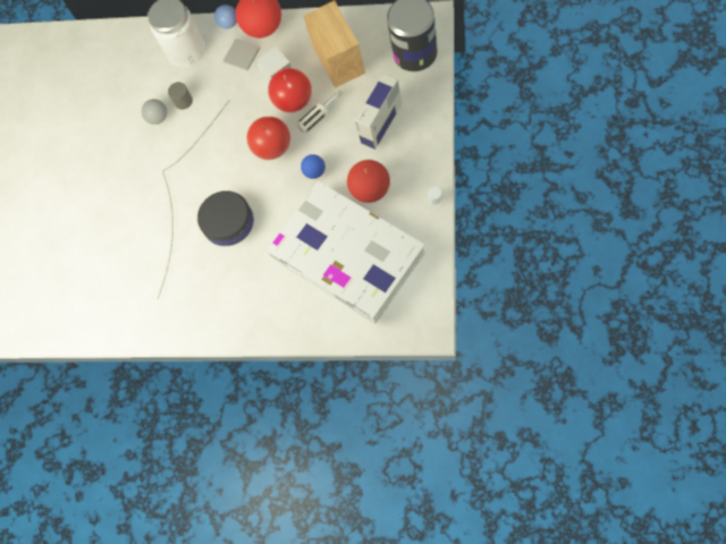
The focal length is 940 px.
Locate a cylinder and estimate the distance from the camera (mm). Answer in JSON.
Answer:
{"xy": [179, 95], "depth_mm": 1540}

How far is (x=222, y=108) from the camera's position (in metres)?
1.562

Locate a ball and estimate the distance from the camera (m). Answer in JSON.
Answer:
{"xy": [154, 111], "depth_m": 1.534}

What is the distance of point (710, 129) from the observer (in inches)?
86.49

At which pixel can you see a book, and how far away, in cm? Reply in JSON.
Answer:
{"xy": [346, 252], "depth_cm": 141.4}

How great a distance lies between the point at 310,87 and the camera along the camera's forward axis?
4.958 ft

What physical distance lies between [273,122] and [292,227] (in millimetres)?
172

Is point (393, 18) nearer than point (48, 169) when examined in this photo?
Yes

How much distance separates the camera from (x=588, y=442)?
6.524 feet

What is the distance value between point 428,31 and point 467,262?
803mm

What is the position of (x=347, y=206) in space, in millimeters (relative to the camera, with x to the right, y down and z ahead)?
(-23, -100, 1439)

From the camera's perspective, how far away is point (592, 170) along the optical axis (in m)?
2.199

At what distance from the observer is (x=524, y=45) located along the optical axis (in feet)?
7.660

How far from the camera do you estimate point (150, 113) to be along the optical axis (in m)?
1.534

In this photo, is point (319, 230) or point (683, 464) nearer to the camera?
point (319, 230)

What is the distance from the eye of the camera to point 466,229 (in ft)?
7.176

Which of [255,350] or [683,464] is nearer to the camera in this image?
[255,350]

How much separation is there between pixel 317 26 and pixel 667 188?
104.0cm

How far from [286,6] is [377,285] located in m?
1.043

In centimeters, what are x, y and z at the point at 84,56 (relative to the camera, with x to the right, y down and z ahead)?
(-48.5, -37.6, 163.7)
